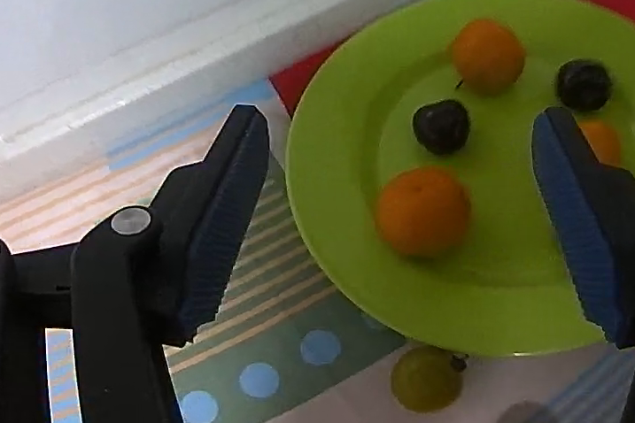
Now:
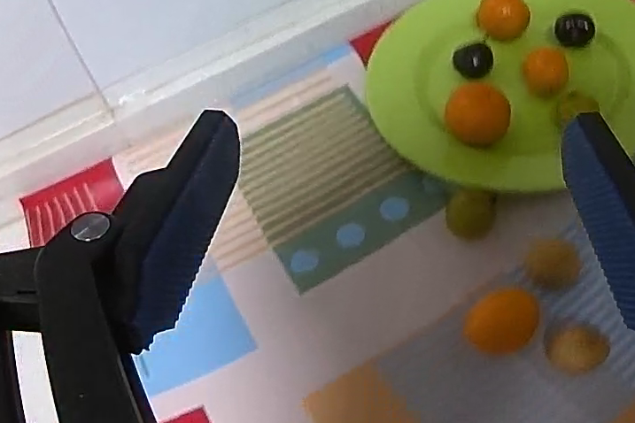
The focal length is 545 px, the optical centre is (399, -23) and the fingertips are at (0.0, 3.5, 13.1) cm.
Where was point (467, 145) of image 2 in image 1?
[416, 263]
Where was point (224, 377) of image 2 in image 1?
out of view
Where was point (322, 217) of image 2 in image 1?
[224, 347]
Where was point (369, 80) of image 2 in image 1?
[293, 139]
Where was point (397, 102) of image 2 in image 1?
[329, 178]
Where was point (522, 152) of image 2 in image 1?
[502, 281]
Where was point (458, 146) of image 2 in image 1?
[412, 267]
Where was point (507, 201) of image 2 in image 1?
[478, 366]
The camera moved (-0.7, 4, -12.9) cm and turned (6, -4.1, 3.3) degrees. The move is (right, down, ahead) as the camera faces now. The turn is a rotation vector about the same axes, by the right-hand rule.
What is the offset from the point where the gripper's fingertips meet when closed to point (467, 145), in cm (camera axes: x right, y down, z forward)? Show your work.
In image 1: (416, 263)
Lens distortion: too large to triangulate
Estimated depth ≈ 32.4 cm
Right of the camera ≈ 4.2 cm
Down from the camera ≈ 10.4 cm
Offset = (right, down, depth) − fingertips = (4.2, 10.4, 32.4) − (0.0, 3.5, 13.1) = (4.2, 6.9, 19.3) cm
If I closed now, would that point be between the fingertips? no
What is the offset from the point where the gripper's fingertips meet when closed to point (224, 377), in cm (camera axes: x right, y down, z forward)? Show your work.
In image 1: out of view, so can't triangulate
Estimated depth ≈ 21.7 cm
Right of the camera ≈ -9.2 cm
Down from the camera ≈ 20.9 cm
Offset = (right, down, depth) − fingertips = (-9.2, 20.9, 21.7) − (0.0, 3.5, 13.1) = (-9.2, 17.4, 8.6) cm
If I closed now, would that point be between the fingertips? no
